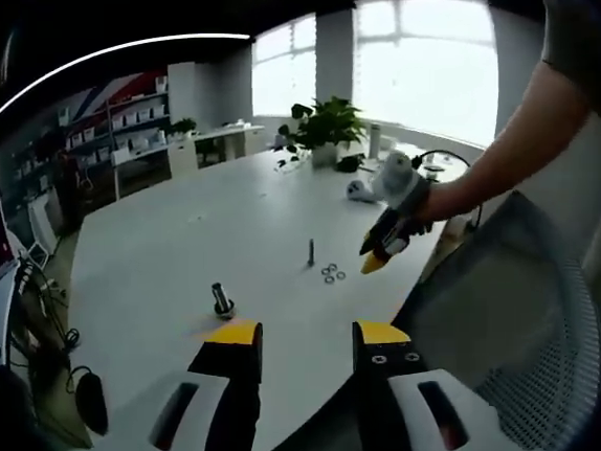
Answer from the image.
The surface at (179, 234) appears at a camera distance of 55.6 cm.
In this photo, of the surface at (285, 132) and the surface at (373, 229), the more distant one is the surface at (285, 132).
The surface at (284, 242) is at a depth of 52.2 cm.
Between the surface at (259, 114) and the surface at (295, 262), the nearer to the camera turns out to be the surface at (295, 262).
In camera coordinates, the surface at (248, 100) has a depth of 407.3 cm.
